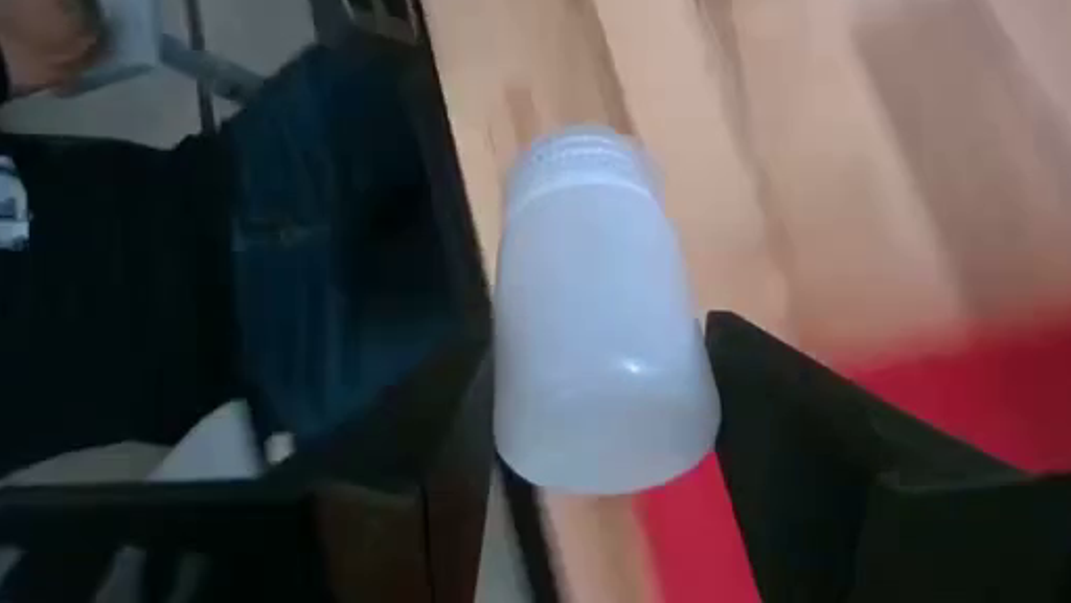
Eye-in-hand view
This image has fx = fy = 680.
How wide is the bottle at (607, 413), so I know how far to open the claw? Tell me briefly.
Just about 1.2 inches.
